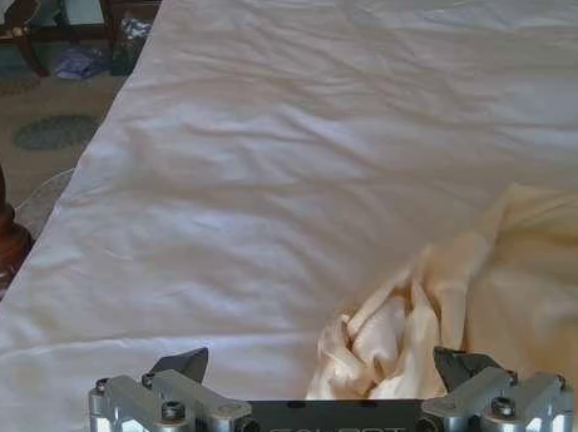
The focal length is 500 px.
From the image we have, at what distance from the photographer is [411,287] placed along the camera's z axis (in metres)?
0.35

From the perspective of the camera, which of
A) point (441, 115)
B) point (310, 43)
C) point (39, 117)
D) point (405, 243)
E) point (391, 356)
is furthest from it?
point (39, 117)

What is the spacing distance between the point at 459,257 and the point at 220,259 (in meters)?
0.20

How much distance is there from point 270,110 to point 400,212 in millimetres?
259

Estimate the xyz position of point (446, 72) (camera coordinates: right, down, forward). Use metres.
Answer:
(0.256, -0.233, 0.808)

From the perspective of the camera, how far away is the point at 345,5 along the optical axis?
3.959ft

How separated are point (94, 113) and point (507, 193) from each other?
2.22 metres

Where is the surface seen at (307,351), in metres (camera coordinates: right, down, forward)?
(0.013, 0.095, 0.342)

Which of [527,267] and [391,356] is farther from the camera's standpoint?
[527,267]

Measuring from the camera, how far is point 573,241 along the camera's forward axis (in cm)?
41.6

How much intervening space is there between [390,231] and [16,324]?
320mm

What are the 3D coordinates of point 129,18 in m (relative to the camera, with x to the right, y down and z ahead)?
(-0.907, -1.128, 2.889)

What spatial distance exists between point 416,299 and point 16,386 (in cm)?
27.0

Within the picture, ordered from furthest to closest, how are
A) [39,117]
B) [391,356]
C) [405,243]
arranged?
[39,117]
[405,243]
[391,356]

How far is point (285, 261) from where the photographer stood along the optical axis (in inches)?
16.70

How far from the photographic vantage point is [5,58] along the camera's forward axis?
3074mm

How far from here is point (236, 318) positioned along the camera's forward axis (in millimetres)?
368

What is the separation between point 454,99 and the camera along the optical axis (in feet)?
2.33

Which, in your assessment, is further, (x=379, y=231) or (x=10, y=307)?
(x=379, y=231)

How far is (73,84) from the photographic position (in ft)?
8.73

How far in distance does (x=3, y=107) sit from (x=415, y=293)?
2627mm

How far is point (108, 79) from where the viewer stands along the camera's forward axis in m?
2.73

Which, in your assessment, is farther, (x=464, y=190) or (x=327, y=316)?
(x=464, y=190)
